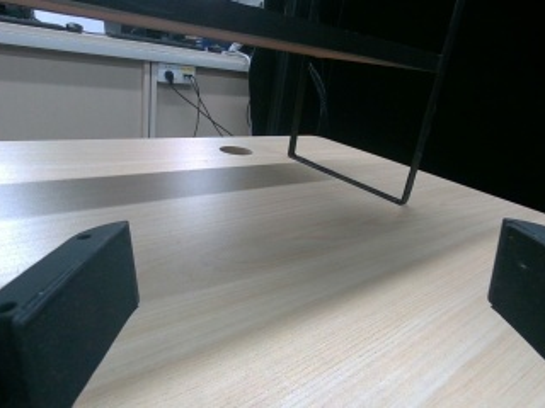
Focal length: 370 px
Depth reading at the shelf foot bar at pixel (365, 186)? (Unit: cm) Reply in plain English. Answer: Maybe 49.5 centimeters.
how far away is the surface at (283, 121) from the camera in this shot
(Unit: cm) Reply in plain English. Answer: Close to 184.6 centimeters.
Determine the distance from the tabletop at pixel (263, 230) to the surface at (283, 121). (Unit: cm) Reply in plain English. Answer: The distance is about 158.2 centimeters.
